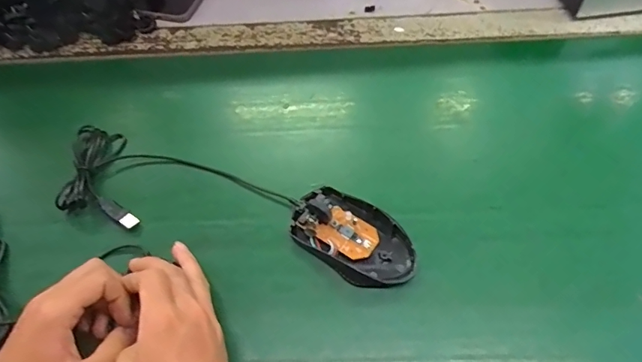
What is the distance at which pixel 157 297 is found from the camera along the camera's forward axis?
1.025ft

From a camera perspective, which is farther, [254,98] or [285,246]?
[254,98]

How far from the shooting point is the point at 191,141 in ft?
1.638

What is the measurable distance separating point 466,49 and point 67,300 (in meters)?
0.486

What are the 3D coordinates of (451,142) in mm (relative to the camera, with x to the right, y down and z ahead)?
(185, -55, 636)

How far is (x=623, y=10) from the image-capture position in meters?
0.531

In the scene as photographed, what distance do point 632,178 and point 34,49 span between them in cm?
81.9

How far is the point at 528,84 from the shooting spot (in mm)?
588

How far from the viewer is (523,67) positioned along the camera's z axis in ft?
1.884

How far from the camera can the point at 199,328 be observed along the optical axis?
11.91 inches

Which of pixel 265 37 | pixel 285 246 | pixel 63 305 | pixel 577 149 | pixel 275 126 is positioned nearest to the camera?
pixel 63 305

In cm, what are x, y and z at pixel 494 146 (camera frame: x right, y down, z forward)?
(24.9, -5.0, 64.5)

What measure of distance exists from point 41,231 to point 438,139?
48.8 centimetres

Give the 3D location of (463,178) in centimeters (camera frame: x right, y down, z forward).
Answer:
(21.0, -0.4, 66.5)

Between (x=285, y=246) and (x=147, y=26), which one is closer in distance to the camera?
(x=285, y=246)

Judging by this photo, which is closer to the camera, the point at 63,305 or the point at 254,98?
the point at 63,305

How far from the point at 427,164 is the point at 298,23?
268 millimetres

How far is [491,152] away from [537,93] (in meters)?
0.102

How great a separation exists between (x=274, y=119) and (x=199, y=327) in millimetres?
247

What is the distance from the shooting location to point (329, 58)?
1.721 feet

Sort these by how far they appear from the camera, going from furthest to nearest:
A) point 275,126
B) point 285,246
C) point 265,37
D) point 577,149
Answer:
point 577,149 → point 265,37 → point 275,126 → point 285,246

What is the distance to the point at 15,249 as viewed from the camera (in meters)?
0.425

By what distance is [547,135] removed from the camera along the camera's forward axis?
0.628 meters
